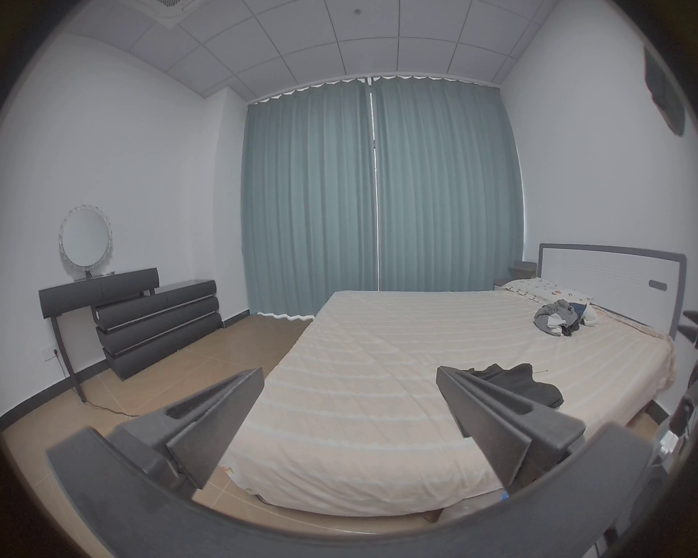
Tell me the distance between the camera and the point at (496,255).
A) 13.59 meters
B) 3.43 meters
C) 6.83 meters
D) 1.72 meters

D

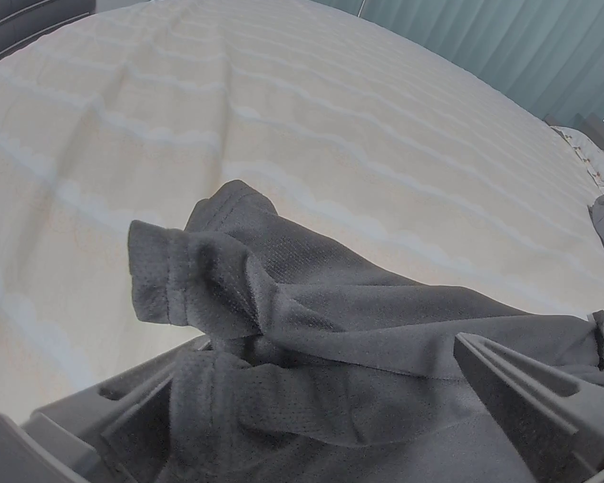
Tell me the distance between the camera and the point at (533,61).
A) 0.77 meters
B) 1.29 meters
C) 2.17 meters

A

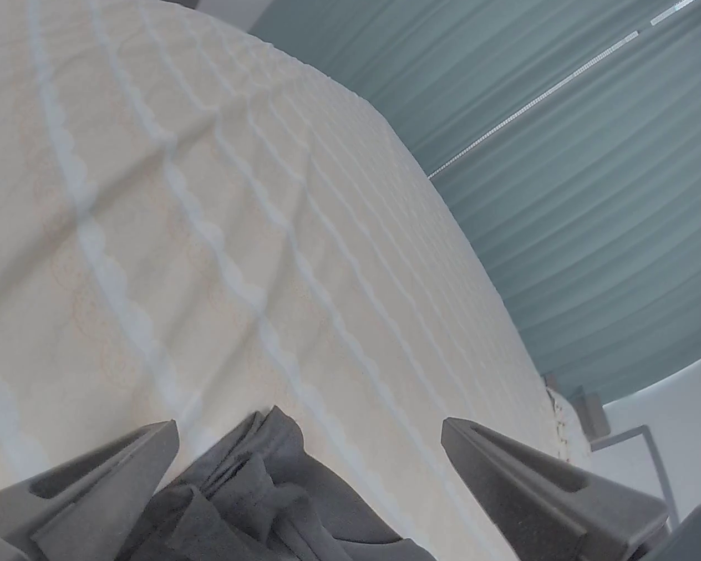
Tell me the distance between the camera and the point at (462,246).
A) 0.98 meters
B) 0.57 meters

A

